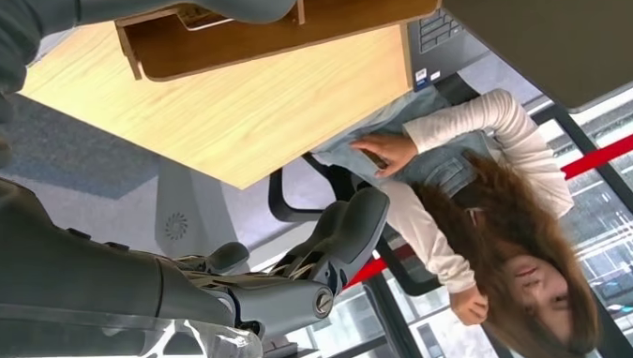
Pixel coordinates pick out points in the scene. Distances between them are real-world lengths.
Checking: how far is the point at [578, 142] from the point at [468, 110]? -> 339 centimetres.
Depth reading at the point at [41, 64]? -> 33 centimetres.
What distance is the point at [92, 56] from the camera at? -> 35 centimetres.
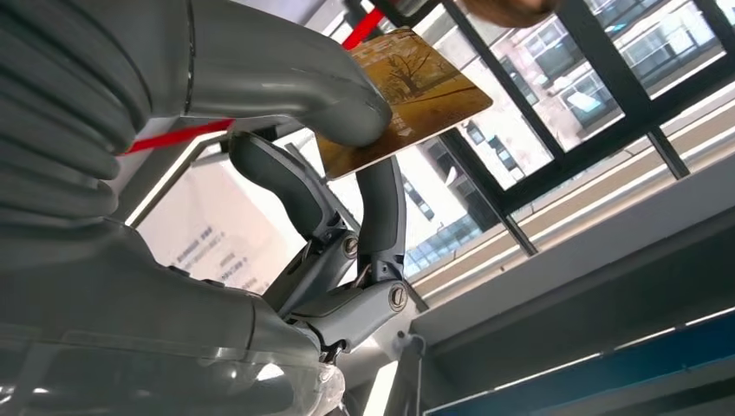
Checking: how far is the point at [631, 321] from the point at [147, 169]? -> 445 centimetres.
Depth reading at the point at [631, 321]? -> 280 centimetres.
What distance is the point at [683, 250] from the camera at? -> 257 centimetres.
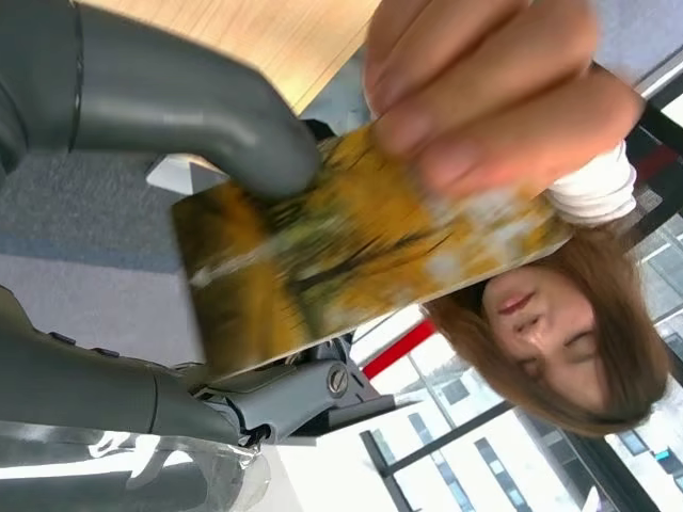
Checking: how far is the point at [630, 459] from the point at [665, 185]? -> 293 centimetres.
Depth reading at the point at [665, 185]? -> 88 centimetres.
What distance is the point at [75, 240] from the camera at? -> 170 centimetres.
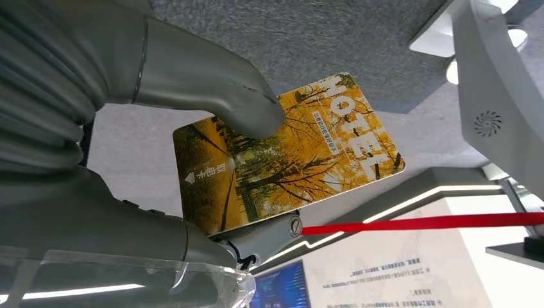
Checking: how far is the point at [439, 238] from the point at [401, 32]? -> 236 centimetres.
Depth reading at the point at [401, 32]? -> 130 centimetres.
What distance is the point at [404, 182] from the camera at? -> 347 centimetres.
